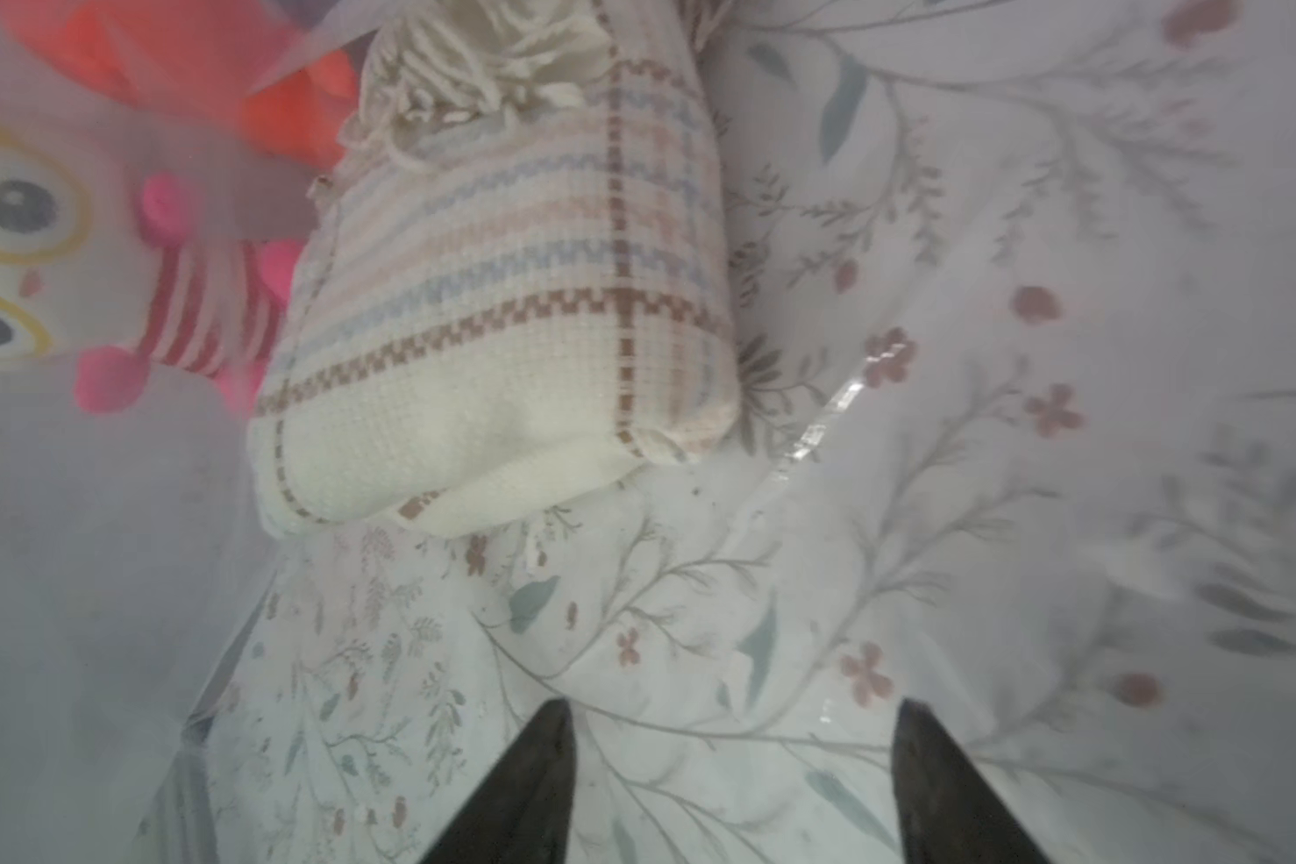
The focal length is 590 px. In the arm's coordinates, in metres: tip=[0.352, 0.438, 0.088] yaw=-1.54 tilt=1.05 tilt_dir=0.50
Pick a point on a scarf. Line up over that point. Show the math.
Scarf: pixel (500, 298)
Going straight down, the gripper lands at: (904, 724)
Gap right in the picture ~ -0.069 m
Gap up in the picture ~ 0.098 m
Picture right, in the arm's axes = (cos(yaw), sin(yaw)) = (cos(-1.54), sin(-1.54)) = (0.031, -1.000)
Picture up, in the arm's axes = (-sin(yaw), cos(yaw)) = (1.000, 0.031)
Move = gap right * picture right + gap up * picture up = -0.069 * (0.031, -1.000) + 0.098 * (1.000, 0.031) = (0.096, 0.072) m
Goal = tip + move = (0.352, 0.438) + (0.096, 0.072) = (0.448, 0.510) m
Length of the move = sqrt(0.096**2 + 0.072**2) = 0.120 m
Lined up before moving (within 0.02 m)? 0.120 >= 0.02, so no
